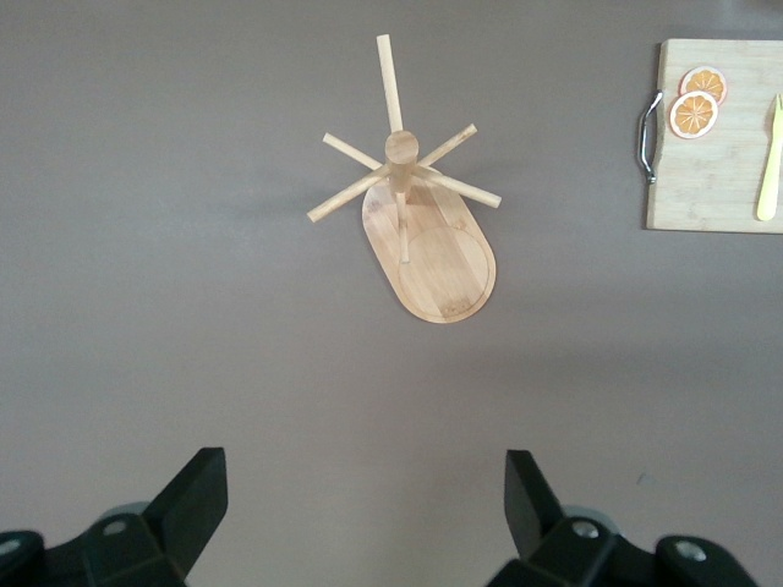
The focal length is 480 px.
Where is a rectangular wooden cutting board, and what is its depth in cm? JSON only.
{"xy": [705, 190], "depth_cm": 61.1}
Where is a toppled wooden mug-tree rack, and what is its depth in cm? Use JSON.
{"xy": [431, 247], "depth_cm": 62.4}
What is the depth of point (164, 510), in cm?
11.6
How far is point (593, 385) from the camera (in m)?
0.653
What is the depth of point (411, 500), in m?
0.670
